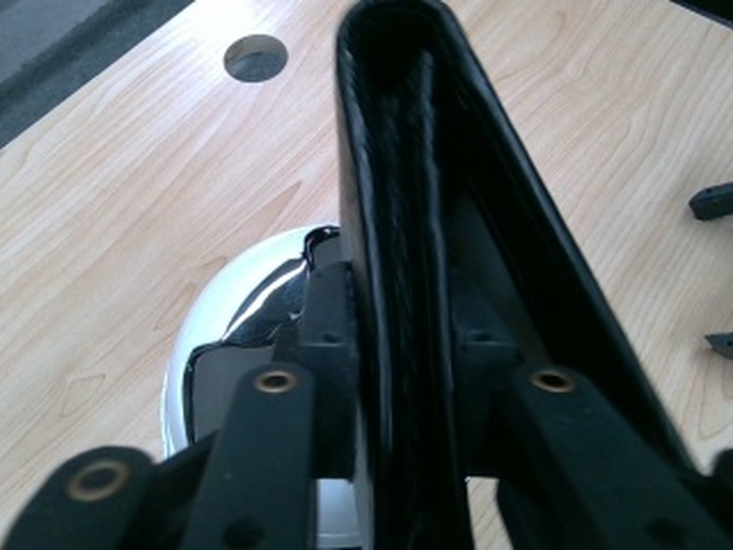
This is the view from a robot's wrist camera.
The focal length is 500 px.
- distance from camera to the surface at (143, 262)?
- 12.0 inches
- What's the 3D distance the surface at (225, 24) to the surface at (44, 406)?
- 11.9 inches
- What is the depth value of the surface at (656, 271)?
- 12.3 inches
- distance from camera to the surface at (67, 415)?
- 10.6 inches
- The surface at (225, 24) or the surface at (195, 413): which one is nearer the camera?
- the surface at (195, 413)
